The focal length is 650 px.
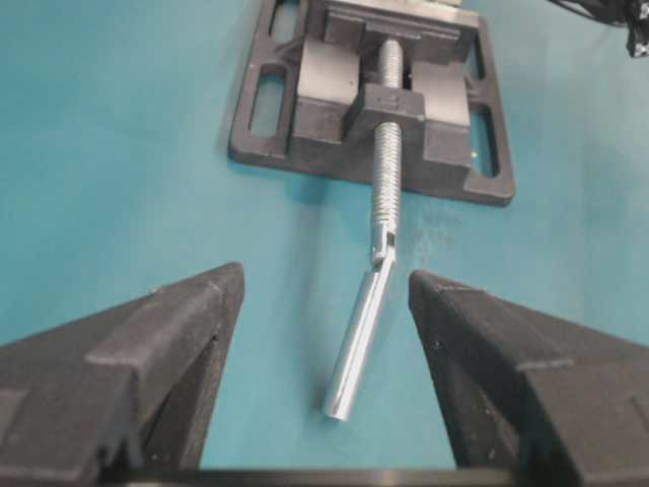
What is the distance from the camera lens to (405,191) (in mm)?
352

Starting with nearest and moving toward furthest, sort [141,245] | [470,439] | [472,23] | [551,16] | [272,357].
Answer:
[470,439] < [272,357] < [141,245] < [472,23] < [551,16]

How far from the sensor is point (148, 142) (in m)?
0.341

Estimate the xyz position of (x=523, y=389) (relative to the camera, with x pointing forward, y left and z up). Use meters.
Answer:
(0.083, -0.027, -0.019)

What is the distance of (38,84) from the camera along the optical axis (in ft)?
1.161

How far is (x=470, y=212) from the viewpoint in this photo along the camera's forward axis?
35.1 centimetres

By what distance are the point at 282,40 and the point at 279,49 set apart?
29 mm

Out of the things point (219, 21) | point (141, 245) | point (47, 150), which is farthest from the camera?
point (219, 21)

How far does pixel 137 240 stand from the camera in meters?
0.300

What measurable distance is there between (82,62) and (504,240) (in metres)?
0.258

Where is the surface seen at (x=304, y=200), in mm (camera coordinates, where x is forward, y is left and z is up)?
(335, 4, 20)

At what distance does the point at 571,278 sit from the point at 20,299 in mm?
265

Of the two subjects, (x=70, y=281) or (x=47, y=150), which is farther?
(x=47, y=150)

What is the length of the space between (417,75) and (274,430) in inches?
8.74

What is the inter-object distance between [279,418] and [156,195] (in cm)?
12.9

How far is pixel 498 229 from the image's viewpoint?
347mm

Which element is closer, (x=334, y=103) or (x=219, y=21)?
(x=334, y=103)

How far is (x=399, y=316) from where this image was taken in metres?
0.299

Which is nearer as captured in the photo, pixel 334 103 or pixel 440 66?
pixel 334 103

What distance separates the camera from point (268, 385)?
26.6 cm

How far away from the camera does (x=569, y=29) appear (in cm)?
49.5

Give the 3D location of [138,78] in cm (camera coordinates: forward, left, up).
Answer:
(37.1, 10.0, 9.3)

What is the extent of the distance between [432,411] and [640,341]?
122mm
